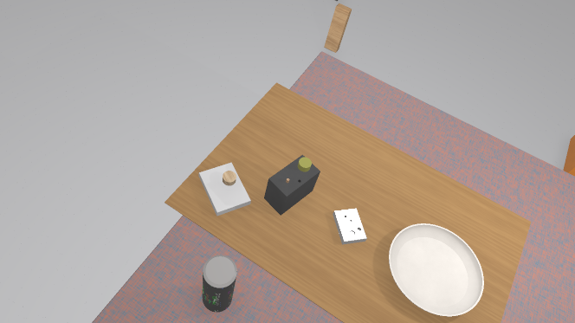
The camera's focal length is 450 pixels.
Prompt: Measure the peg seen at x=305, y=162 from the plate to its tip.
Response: 0.014 m

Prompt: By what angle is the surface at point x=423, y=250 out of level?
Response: 0°

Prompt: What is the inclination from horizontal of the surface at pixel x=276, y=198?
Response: 90°

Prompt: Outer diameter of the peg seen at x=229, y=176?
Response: 0.028 m

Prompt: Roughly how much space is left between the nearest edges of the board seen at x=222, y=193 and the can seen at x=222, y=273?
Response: 0.136 m

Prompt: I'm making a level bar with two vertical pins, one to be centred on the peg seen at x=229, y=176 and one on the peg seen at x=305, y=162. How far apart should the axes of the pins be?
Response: 0.146 m

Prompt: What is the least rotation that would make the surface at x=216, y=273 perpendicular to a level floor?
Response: 90°

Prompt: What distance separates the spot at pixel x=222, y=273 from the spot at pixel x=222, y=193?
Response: 0.241 m

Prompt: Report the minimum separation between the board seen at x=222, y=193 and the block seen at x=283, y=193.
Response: 0.032 m

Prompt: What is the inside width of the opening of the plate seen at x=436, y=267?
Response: 0.179 m

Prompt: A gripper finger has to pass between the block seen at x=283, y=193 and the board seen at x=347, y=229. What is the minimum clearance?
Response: 0.065 m

